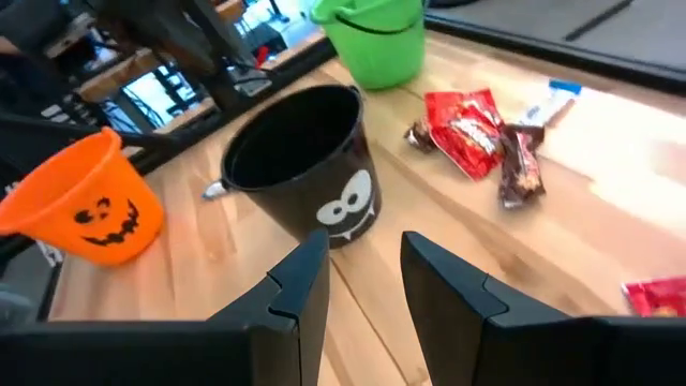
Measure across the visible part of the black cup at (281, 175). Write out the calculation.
Actual size ≈ 12.8 cm
Edge pixels: (225, 187), (370, 158)
Size in the image = √((370 − 225)² + (187 − 158)²) = 148 px
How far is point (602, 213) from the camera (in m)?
0.276
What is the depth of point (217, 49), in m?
0.280
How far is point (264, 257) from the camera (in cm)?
37.9
